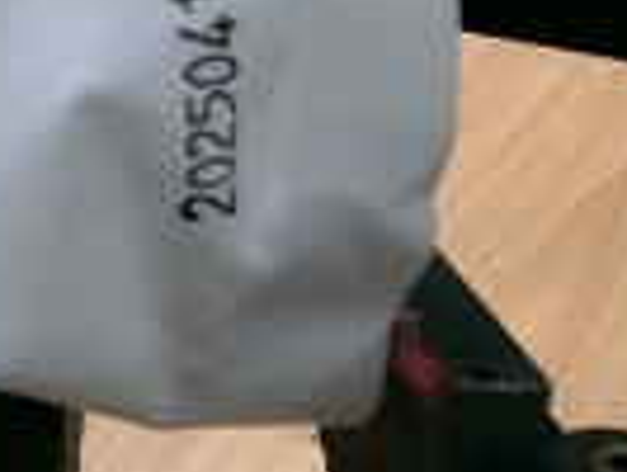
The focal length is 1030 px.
- the spot at pixel [506, 276] depth (from camera) (inches): 12
- additional distance the spot at pixel [615, 299] beyond the spot at pixel [209, 436] (inches): 2
- distance from the spot at pixel [101, 285] to the spot at pixel [615, 299] (inches): 10
- depth reading for the spot at pixel [492, 44] (inches): 17
- farther from viewpoint the spot at pixel [101, 285] vs the spot at pixel [459, 228]: spot at pixel [459, 228]
- the spot at pixel [209, 436] / the spot at pixel [492, 44] distance (inches): 9
- camera depth of the spot at pixel [563, 139] (inches): 14
